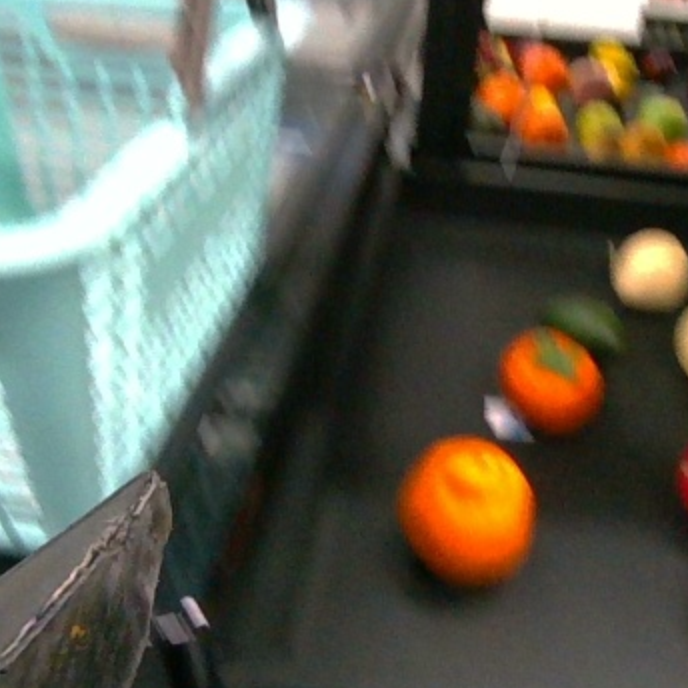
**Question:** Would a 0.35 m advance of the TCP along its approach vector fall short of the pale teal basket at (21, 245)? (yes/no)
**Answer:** no

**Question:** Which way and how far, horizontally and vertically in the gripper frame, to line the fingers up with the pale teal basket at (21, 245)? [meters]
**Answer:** 0.126 m to the left, 0.026 m down

